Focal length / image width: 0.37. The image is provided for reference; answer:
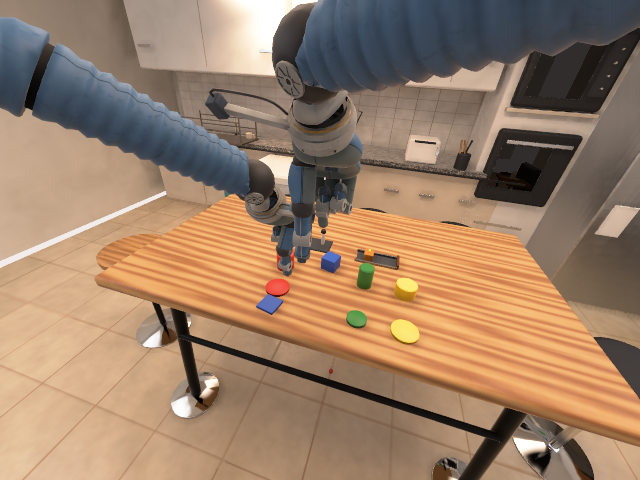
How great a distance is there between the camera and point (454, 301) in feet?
3.002

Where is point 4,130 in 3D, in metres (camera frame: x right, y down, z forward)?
(-2.790, -0.968, 2.237)

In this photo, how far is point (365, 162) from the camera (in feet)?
8.758

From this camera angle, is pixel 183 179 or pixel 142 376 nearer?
pixel 142 376

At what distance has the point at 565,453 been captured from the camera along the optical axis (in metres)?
1.301

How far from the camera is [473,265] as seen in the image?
1.114 meters

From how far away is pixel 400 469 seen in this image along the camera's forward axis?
124.6 cm

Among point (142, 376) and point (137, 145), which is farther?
point (142, 376)

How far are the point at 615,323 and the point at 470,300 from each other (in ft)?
7.802

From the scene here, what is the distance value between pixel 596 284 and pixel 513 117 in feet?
5.357

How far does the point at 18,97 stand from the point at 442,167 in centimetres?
280.0

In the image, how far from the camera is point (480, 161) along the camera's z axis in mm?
2435

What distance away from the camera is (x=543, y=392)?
651mm

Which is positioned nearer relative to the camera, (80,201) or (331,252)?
(331,252)

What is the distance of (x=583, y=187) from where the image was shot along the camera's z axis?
2145mm

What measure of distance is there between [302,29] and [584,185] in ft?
9.757

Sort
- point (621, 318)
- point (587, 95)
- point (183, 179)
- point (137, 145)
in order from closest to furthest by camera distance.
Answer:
1. point (137, 145)
2. point (587, 95)
3. point (621, 318)
4. point (183, 179)

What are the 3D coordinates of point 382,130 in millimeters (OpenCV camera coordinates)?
(777, -1361, 3143)

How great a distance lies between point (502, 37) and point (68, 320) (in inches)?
106.17

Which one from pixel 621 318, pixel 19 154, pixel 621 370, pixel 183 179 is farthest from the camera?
pixel 183 179

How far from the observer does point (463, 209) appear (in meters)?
2.696

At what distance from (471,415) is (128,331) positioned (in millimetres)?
2311

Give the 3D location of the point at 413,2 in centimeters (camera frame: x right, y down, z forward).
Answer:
(5.2, -13.3, 14.2)
